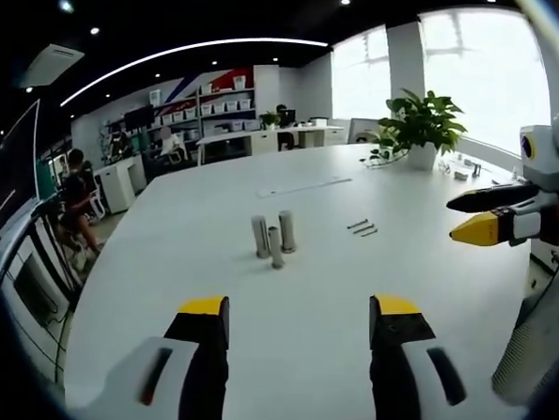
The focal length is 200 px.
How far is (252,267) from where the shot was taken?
286 millimetres

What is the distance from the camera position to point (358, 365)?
0.447ft

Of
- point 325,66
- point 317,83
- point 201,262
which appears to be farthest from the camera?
point 317,83

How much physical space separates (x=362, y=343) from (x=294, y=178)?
55.3 cm

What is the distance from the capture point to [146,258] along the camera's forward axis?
312mm

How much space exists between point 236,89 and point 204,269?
17.108 feet

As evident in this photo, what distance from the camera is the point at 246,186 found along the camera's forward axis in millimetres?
614

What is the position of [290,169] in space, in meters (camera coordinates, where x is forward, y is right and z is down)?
(0.750, 0.042, -0.154)

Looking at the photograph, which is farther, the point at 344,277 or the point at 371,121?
the point at 371,121

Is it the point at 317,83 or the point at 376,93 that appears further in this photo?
the point at 317,83

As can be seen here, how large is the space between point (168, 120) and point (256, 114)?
7.566ft

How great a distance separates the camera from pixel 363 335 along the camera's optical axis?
6.51 inches

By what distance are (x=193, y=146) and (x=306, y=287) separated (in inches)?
199.48

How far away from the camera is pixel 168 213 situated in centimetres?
48.6

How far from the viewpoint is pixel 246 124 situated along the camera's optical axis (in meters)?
4.779

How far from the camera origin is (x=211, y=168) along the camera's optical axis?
35.25 inches

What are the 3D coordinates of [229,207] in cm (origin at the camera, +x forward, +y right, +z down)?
(48.5, -12.4, -0.7)

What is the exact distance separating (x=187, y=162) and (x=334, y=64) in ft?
12.553

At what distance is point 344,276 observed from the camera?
0.249m

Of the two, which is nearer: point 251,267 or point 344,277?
point 344,277

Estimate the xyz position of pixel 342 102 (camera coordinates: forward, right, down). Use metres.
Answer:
(3.562, 1.265, -2.233)

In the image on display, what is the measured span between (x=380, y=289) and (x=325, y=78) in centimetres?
486.5

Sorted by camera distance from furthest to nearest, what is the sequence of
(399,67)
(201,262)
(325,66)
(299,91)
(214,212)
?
1. (299,91)
2. (325,66)
3. (399,67)
4. (214,212)
5. (201,262)
